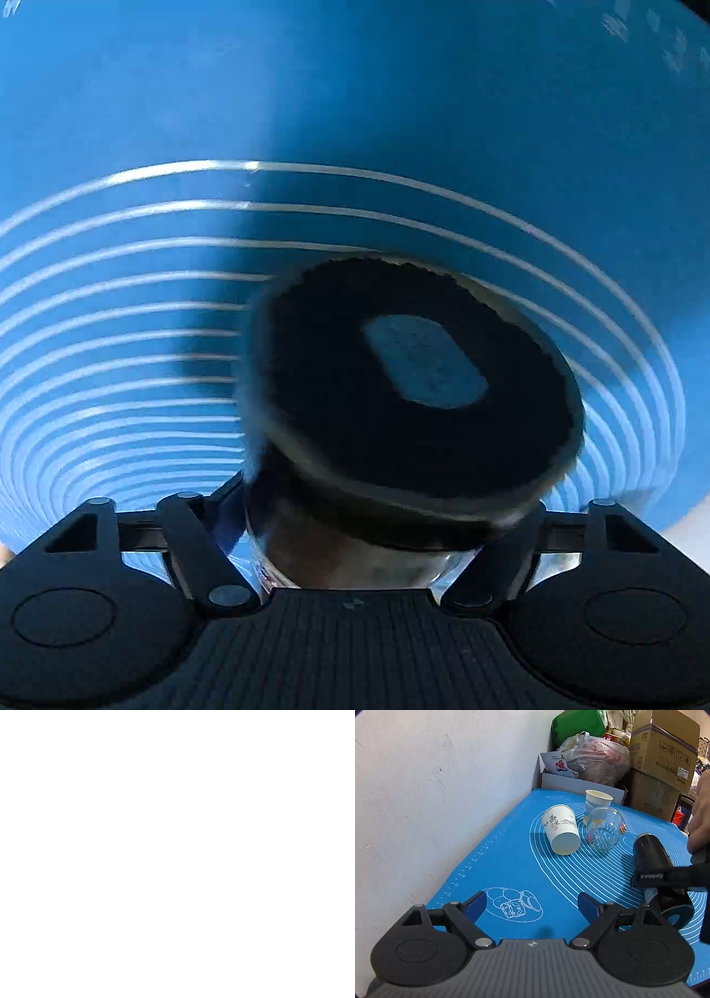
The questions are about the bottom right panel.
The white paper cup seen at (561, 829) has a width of 5.7 cm.
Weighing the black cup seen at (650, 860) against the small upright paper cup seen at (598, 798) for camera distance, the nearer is the black cup.
